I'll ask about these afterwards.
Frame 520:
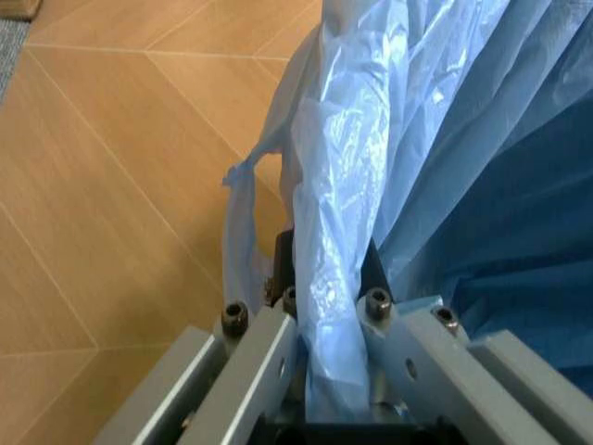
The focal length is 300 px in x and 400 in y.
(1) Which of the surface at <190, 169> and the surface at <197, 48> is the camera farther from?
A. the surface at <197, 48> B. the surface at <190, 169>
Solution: A
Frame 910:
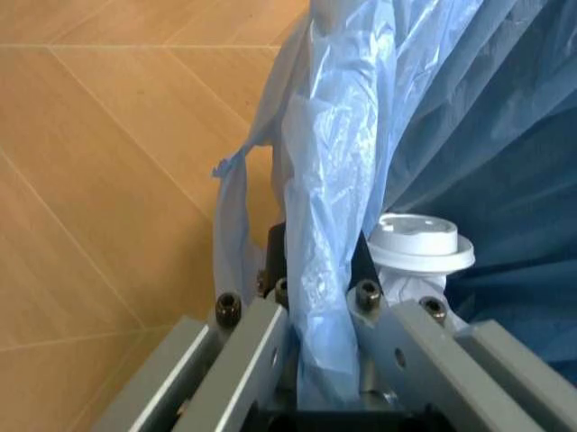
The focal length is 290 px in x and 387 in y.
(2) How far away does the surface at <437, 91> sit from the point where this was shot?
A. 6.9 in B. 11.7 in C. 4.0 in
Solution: A
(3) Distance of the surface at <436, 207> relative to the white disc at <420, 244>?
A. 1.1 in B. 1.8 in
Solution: B
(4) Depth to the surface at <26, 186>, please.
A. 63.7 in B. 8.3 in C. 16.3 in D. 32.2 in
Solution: C
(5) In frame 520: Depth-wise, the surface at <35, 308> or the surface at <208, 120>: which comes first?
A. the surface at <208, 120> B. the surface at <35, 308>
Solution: B
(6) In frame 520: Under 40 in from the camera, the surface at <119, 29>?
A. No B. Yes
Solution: B
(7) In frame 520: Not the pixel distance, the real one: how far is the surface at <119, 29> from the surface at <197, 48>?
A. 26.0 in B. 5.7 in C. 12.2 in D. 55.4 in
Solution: B
